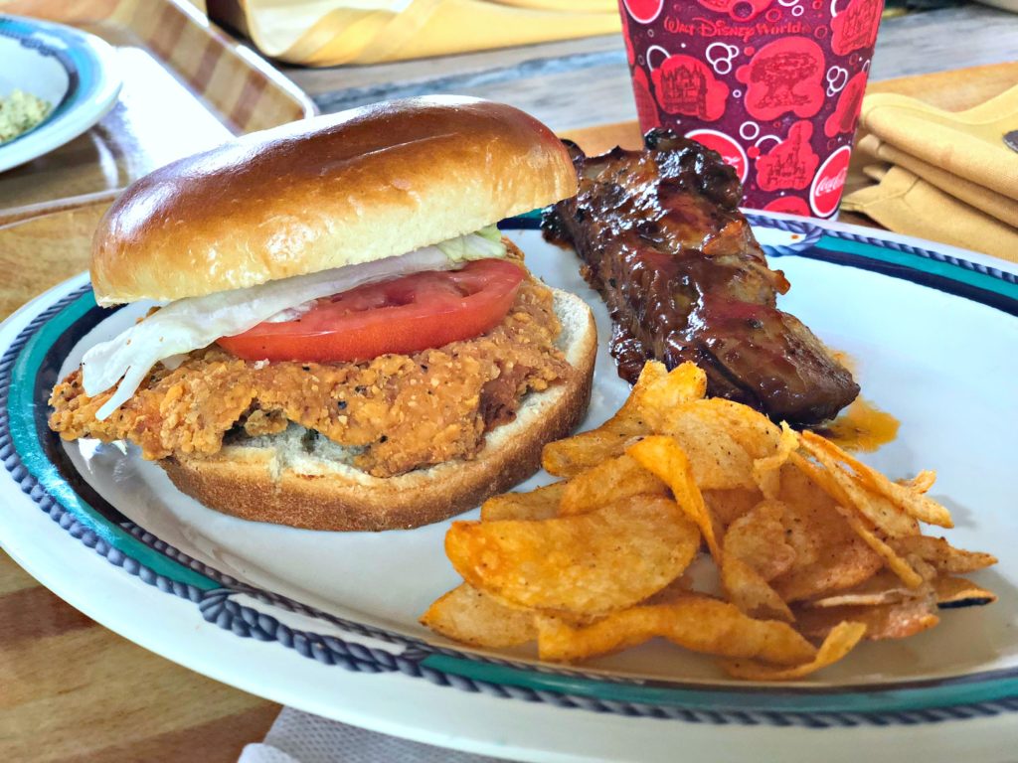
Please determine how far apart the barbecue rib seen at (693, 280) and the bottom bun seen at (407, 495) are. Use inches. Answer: approximately 3.9 in
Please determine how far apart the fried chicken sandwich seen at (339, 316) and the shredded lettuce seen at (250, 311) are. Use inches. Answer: approximately 0.9 in
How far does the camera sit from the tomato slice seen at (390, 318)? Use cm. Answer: approximately 36.6 cm
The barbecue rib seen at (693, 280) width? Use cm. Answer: approximately 5.0 cm
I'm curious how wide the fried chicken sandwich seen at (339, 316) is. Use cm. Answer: approximately 12.9 cm
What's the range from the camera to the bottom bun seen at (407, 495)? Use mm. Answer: approximately 368 mm
